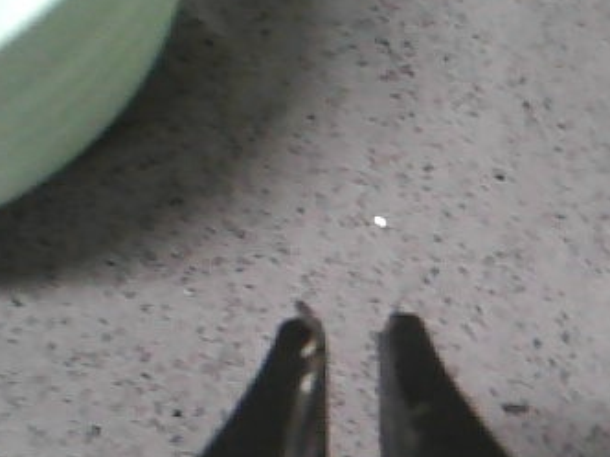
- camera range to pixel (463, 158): 259 mm.
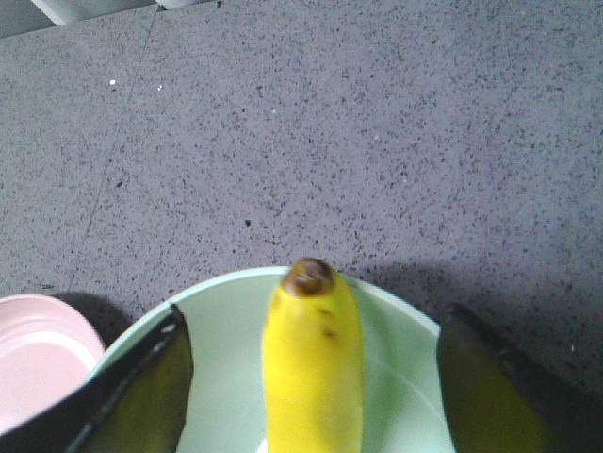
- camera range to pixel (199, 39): 430 mm.
